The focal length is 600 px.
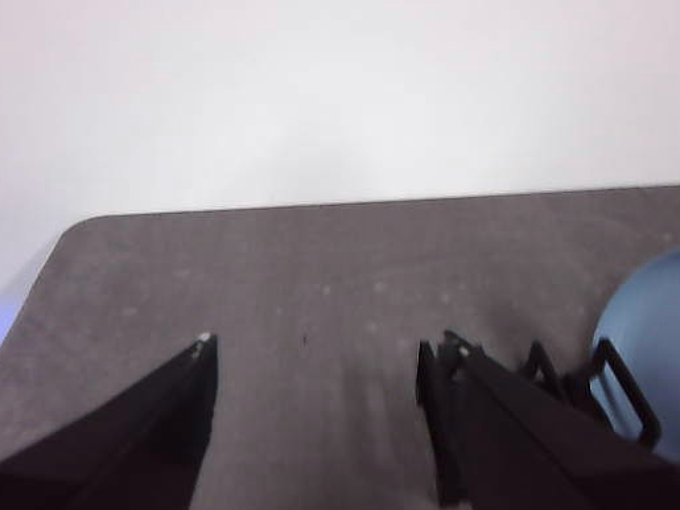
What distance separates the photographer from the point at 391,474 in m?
0.548

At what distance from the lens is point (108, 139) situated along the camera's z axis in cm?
81.3

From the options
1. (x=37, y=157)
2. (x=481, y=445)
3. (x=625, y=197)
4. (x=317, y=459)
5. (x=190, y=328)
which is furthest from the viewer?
(x=625, y=197)

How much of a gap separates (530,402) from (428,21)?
72.4 centimetres

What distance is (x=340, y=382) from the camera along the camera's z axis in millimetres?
633

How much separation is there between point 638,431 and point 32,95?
0.788 m

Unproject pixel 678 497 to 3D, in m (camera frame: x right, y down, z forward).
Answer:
(0.032, 0.023, 0.058)

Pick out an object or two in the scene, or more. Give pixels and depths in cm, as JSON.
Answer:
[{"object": "blue plate", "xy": [675, 336], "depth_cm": 55.5}]

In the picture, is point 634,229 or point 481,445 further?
point 634,229

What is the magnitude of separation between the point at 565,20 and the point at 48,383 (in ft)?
2.441

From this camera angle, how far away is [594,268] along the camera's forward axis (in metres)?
0.765

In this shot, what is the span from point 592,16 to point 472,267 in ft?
1.152

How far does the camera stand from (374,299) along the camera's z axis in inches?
28.80

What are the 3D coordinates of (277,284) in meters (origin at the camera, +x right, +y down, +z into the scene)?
(-0.078, 0.037, 0.756)

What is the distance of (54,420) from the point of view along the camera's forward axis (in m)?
0.600

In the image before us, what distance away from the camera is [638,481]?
0.214 feet

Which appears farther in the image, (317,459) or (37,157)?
(37,157)

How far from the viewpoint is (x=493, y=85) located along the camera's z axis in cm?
80.7
